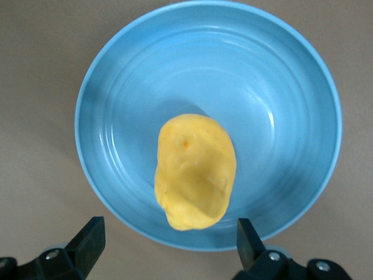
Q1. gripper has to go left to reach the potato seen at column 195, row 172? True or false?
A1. False.

